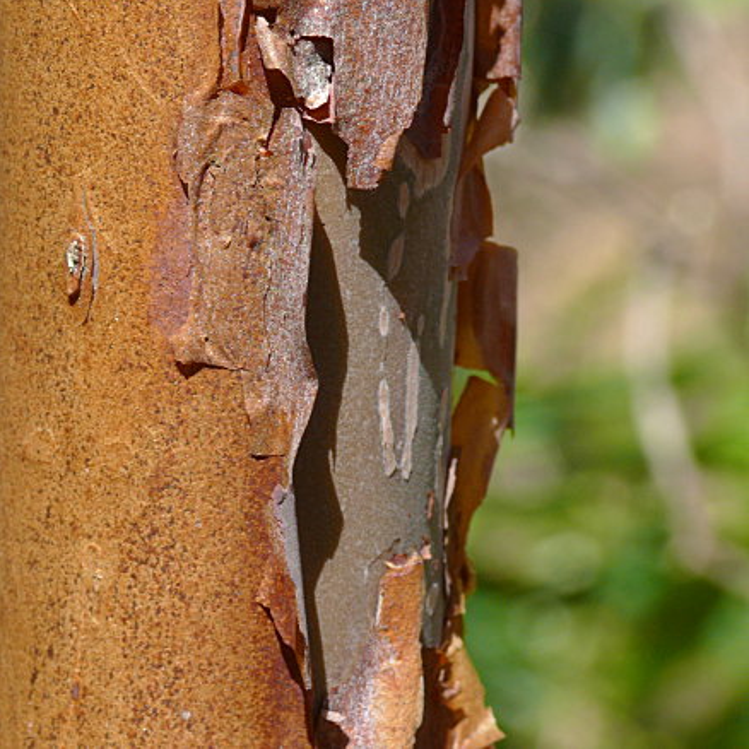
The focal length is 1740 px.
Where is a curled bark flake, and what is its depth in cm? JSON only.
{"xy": [248, 257], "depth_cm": 25.5}
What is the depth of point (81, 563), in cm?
26.7
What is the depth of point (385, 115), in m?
0.259
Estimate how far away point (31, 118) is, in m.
0.264
